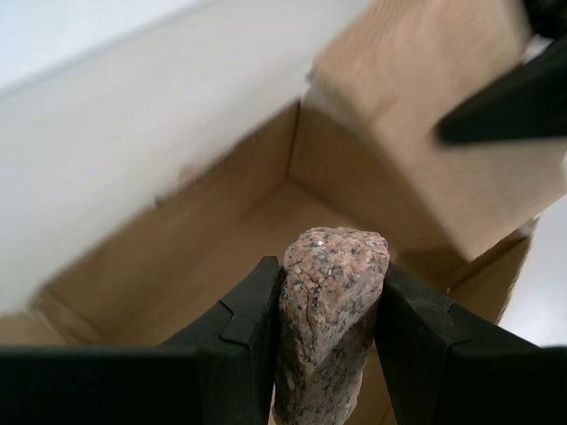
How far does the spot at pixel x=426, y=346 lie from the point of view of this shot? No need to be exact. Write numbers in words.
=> Six centimetres.
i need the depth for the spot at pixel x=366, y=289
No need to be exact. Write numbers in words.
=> Eight centimetres.
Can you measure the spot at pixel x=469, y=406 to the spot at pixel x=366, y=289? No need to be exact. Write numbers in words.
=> Three centimetres.
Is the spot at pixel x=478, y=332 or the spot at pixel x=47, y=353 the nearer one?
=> The spot at pixel x=47, y=353.
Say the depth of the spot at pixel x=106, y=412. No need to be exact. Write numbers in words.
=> Four centimetres.
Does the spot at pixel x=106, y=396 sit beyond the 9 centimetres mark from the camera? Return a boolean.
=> False
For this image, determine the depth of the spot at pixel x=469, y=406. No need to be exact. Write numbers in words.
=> Five centimetres.
